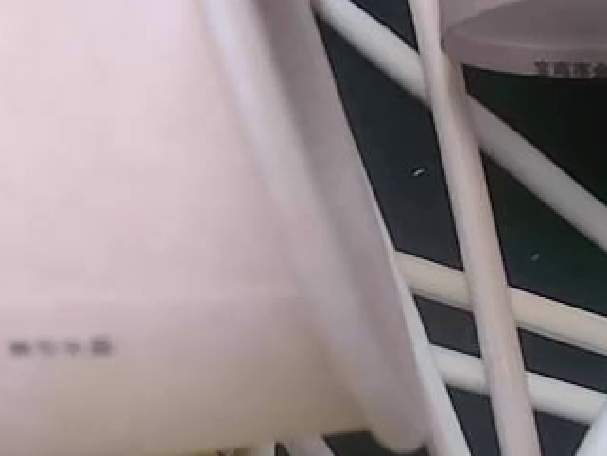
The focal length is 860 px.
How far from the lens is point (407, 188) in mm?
147

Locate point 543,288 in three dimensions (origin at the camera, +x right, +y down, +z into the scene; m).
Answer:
(0.039, 0.010, 0.148)

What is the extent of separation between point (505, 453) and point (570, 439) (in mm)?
13

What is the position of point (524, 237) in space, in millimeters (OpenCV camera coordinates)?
(36, 2, 149)

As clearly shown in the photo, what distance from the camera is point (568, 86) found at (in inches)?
6.11

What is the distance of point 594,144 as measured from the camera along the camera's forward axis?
0.508 ft

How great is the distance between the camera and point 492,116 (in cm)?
15.1

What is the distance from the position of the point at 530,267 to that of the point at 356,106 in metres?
0.039

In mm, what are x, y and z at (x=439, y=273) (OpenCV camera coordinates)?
(22, 8, 146)

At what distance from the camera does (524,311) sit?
147 millimetres

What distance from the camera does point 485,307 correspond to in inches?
5.58

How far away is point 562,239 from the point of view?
0.492 feet

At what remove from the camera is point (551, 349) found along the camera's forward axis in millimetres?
147

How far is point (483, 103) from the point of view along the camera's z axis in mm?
152
